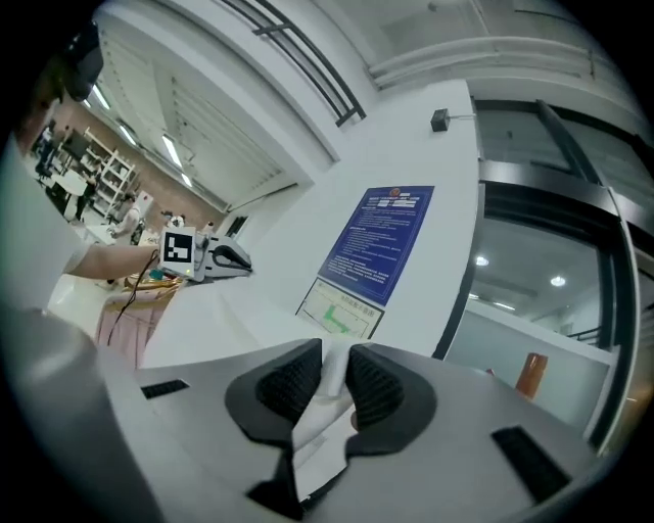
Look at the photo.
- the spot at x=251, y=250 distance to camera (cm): 129
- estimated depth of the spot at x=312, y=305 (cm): 53
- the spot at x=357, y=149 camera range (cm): 102
